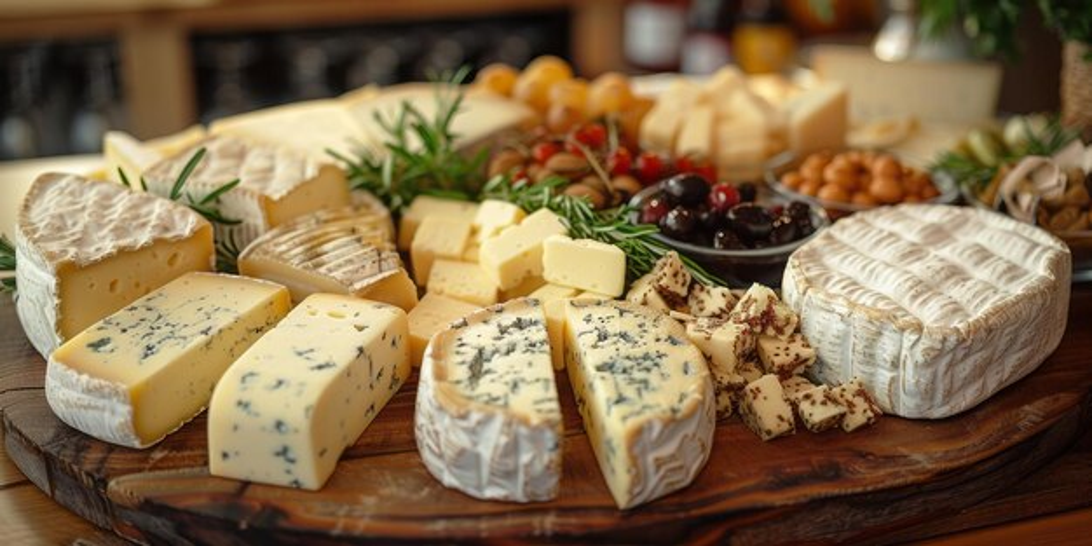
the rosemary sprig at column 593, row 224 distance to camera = 853 millimetres
